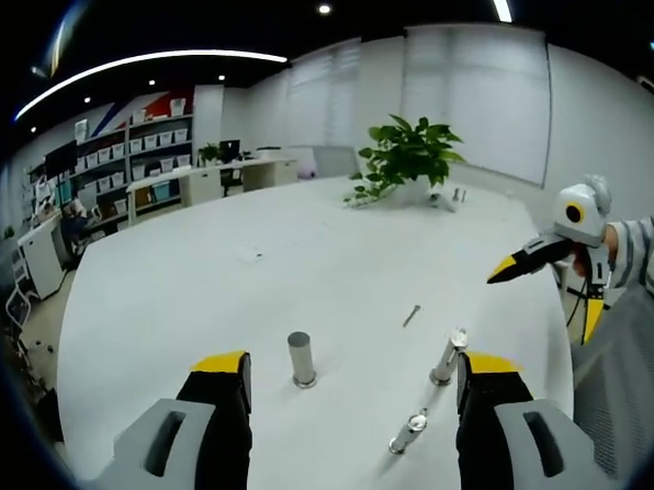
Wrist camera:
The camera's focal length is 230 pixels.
Query: What is the distance between the camera and the surface at [305, 184] in m?
Result: 1.18 m
Query: What is the distance between the camera and the surface at [236, 111] in m?
Result: 4.62 m
Query: need distance the surface at [337, 99] to the surface at [236, 111]
(in m)
Result: 3.05 m
Query: How far away from the viewer does the surface at [337, 99] sit in m?
Result: 2.96 m
Query: How far from the camera would you say the surface at [481, 147] is in m?
Result: 1.87 m
Query: Tell me if the surface at [221, 351] is beyond 0.1 m from the camera.
Result: yes
